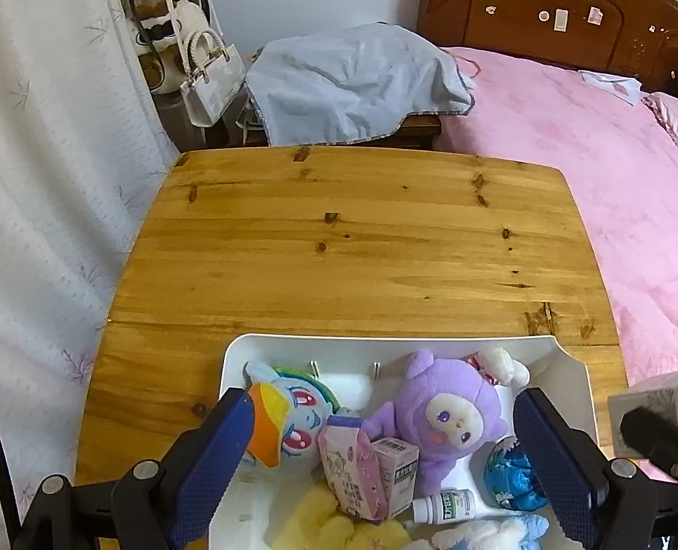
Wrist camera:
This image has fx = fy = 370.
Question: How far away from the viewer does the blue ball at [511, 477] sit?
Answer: 25.8 cm

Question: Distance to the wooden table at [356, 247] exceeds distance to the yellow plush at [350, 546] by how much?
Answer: 21.8 cm

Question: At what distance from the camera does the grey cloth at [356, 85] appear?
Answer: 81.9 cm

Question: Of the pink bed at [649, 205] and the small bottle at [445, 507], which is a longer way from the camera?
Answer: the pink bed

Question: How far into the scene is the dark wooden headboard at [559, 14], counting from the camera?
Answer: 82.7 cm

